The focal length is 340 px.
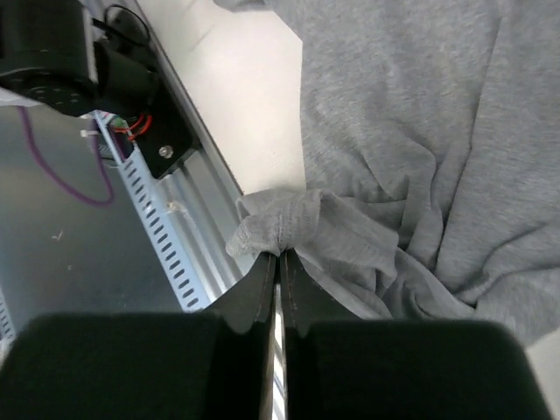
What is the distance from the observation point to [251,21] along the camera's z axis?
31.8cm

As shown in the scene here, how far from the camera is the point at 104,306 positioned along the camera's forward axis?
42.1 cm

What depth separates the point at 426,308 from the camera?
23.6cm

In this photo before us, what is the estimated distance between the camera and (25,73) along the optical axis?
0.242 m

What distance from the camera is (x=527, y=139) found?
0.224 m

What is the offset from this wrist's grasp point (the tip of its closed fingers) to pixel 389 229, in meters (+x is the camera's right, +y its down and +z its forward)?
(0.077, -0.007, 0.089)

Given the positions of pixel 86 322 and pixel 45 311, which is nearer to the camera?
pixel 86 322

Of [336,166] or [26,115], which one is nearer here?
[336,166]

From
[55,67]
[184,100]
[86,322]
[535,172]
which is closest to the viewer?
[86,322]

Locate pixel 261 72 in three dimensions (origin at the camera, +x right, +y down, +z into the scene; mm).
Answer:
(-18, -132, 314)

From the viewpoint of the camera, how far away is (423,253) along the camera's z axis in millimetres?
241

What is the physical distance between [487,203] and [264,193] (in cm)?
16.5

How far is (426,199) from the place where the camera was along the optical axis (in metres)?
0.240

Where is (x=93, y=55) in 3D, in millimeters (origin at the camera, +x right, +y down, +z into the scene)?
(-156, -132, 280)

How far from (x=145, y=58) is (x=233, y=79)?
4.40 inches

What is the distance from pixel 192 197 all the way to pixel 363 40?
21.5 centimetres

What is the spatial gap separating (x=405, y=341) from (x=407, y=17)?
28.8 cm

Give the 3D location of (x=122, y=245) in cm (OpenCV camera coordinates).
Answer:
(-18.8, 3.7, 40.4)

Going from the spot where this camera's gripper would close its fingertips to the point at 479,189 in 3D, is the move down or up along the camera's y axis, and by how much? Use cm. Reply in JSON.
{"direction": "up", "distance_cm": 3.5}

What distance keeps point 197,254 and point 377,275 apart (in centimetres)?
19.0

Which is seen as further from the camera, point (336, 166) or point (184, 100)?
point (184, 100)

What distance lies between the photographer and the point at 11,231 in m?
0.521

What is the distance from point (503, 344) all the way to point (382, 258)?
0.202 metres

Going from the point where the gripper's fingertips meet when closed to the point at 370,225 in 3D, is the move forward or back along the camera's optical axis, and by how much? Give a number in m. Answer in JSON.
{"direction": "forward", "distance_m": 0.081}

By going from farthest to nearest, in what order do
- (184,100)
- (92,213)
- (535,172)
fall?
(92,213), (184,100), (535,172)

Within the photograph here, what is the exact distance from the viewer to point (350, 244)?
0.225 m

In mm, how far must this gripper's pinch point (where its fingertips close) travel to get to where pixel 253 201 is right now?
132
